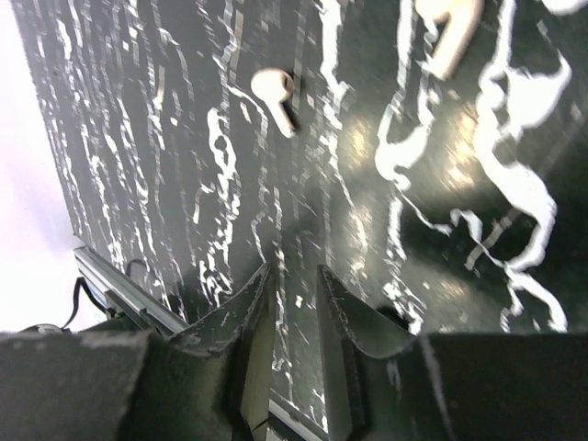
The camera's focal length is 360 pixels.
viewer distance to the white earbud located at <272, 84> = 6.7 inches.
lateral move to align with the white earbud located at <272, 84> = 0.4 inches left.
